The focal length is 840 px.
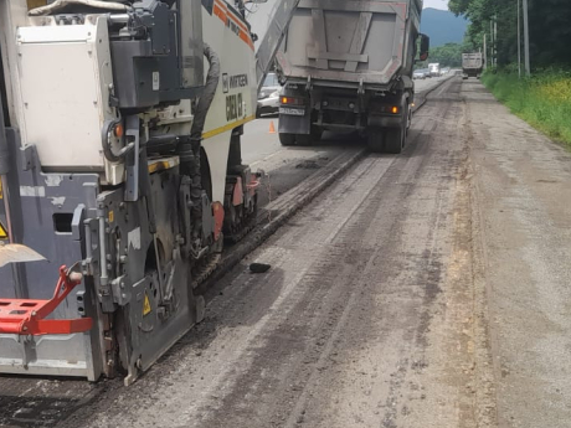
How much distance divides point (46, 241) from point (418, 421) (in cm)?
216

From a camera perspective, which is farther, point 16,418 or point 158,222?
point 158,222

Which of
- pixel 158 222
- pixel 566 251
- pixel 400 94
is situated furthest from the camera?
pixel 400 94

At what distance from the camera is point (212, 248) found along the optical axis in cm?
686

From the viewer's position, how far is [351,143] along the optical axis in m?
17.2

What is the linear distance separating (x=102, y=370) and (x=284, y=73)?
36.1ft

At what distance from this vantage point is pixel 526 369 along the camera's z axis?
4971 millimetres

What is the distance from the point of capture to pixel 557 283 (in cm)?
675

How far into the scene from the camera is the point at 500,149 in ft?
53.3

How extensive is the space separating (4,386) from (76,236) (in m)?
1.06

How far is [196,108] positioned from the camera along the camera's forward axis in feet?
19.4

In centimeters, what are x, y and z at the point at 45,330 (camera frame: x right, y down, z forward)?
(-130, 62, 453)

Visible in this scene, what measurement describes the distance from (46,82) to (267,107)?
1409 centimetres

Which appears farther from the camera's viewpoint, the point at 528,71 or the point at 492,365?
the point at 528,71

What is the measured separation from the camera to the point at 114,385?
484cm

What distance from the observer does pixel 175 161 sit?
5497 millimetres

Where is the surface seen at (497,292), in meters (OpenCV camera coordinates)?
(1.56, 0.56, 6.50)

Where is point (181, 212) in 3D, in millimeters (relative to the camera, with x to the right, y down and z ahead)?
(-707, -13, 5686)

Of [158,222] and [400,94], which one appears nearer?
[158,222]

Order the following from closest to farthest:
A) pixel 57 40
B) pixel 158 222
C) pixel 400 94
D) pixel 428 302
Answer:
pixel 57 40 → pixel 158 222 → pixel 428 302 → pixel 400 94

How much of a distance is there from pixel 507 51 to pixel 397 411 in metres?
48.9

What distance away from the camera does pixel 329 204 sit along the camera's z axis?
10671 mm

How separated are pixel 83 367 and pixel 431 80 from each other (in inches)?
2959
